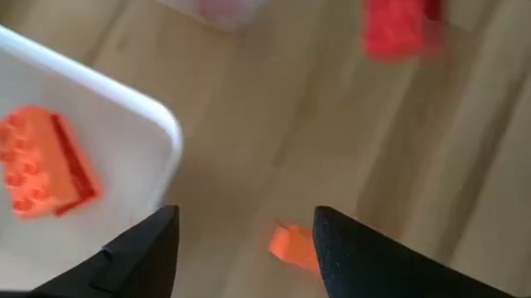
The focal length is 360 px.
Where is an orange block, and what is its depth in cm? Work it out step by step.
Location: (40, 164)
Edge pixels: (16, 108), (63, 212)
Size in the image = sqrt((63 - 16)^2 + (212 - 108)^2) = 114 px
Real size: about 7.0 cm
Distance from the camera = focal length * real size / size in the image = 360 * 7.0 / 114 = 22.1 cm
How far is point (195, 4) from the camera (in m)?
0.256
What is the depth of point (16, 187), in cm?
20.9
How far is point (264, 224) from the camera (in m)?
0.260
